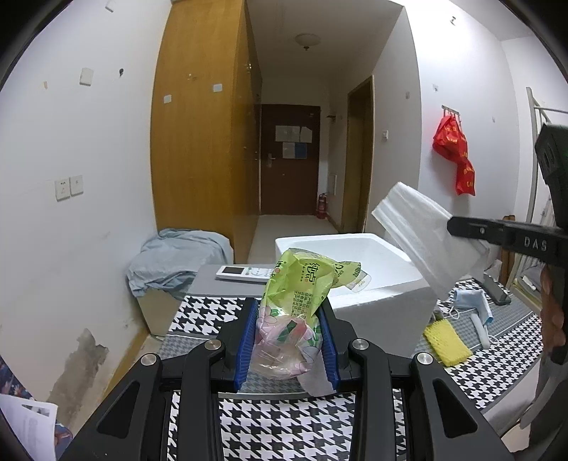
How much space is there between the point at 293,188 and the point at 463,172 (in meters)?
2.976

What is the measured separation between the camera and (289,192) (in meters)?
3.861

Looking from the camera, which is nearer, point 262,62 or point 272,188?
point 262,62

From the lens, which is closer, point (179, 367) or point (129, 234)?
point (179, 367)

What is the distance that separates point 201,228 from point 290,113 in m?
2.976

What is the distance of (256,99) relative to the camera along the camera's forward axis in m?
2.560

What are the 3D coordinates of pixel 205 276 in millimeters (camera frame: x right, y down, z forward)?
(-204, 75, 524)

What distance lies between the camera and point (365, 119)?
7.061 ft

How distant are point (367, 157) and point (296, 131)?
5.875 ft

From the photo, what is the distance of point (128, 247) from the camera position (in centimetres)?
104.1

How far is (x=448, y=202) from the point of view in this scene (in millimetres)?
1312

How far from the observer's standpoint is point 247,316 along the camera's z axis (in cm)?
9.6

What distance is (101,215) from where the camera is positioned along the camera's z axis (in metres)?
0.786

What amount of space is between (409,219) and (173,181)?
1470mm

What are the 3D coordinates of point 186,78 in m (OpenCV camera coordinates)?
(-0.654, -1.113, 1.015)

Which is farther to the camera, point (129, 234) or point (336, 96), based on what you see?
point (336, 96)

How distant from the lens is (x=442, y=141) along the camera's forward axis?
1.048 m
